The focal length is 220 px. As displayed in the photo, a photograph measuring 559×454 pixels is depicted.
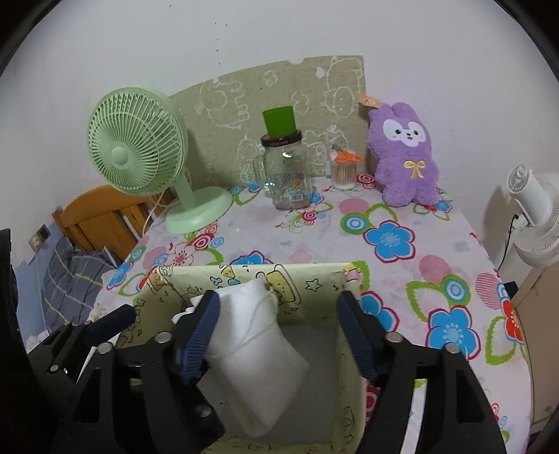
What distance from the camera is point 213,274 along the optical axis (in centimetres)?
18.4

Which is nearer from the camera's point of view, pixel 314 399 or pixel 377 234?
pixel 314 399

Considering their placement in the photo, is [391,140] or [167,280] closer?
[167,280]

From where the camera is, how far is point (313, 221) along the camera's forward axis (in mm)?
369

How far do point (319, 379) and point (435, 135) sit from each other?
0.547 meters

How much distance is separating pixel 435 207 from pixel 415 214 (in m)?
0.056

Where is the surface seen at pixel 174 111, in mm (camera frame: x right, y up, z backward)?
(-157, 195, -258)

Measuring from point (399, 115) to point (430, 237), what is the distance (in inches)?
9.90

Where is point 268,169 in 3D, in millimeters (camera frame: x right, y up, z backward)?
(-17, 121, -361)

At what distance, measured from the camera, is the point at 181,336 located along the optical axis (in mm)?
76

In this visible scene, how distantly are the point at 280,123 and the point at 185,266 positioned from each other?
263mm

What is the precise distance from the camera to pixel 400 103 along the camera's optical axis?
1.095 ft

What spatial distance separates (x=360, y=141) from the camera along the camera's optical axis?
42.9 cm

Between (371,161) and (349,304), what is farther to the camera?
(371,161)

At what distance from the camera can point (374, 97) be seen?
1.157 ft

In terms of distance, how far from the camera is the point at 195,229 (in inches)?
16.64

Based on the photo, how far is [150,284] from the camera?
0.186 meters
